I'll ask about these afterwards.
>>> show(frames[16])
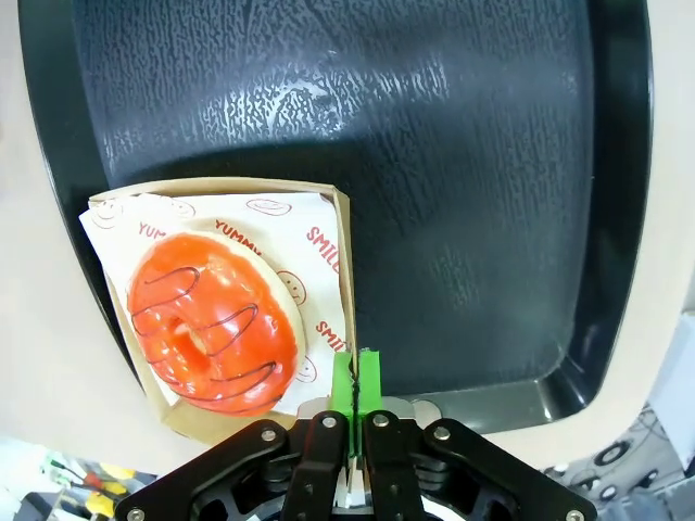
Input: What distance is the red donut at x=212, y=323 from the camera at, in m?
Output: 0.150
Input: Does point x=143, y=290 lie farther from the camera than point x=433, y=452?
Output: Yes.
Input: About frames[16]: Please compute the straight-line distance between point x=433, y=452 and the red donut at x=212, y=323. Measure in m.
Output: 0.100
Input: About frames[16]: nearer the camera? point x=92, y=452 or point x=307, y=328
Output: point x=307, y=328
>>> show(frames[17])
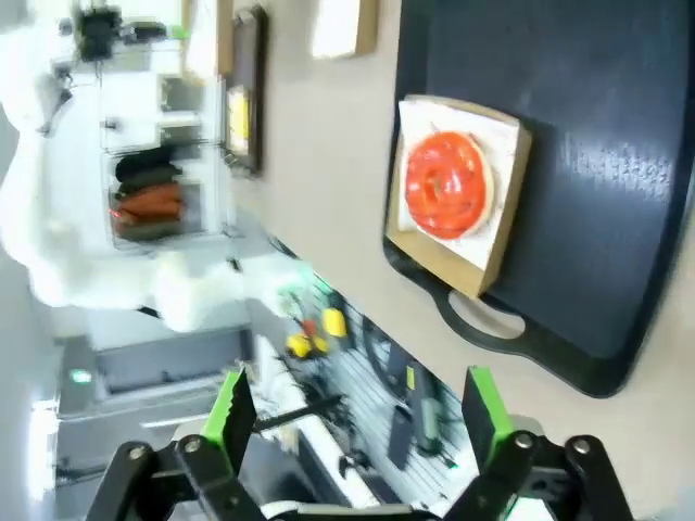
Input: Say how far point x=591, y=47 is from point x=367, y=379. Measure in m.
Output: 0.778
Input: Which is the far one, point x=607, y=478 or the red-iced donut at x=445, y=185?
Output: red-iced donut at x=445, y=185
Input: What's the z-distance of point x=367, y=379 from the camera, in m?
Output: 0.860
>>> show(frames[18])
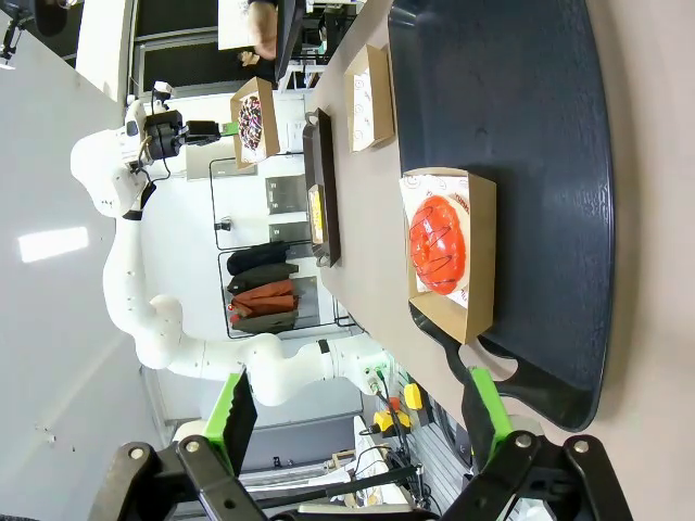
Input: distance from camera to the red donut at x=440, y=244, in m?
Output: 0.345
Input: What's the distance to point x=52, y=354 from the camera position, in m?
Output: 2.068
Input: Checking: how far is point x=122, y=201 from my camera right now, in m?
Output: 0.692
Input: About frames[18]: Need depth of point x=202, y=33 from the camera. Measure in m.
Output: 3.888
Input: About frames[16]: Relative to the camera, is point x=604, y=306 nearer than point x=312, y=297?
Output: No.
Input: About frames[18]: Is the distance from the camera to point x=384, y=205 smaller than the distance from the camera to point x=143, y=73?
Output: Yes.
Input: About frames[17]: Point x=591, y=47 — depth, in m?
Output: 0.207
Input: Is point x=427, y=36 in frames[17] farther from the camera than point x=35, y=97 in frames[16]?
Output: Yes.
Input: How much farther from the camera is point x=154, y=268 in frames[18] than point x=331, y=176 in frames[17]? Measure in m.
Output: 3.550
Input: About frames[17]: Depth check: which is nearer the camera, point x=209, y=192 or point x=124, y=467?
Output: point x=124, y=467
